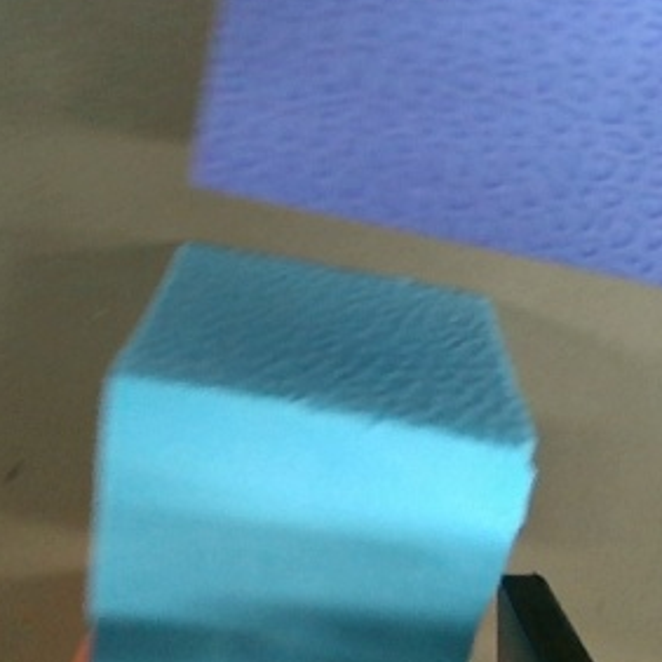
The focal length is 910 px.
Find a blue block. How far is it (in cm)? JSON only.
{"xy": [311, 524], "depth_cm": 12.4}
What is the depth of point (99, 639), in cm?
13.4
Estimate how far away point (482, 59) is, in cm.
10.0
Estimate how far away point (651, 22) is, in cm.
9.7
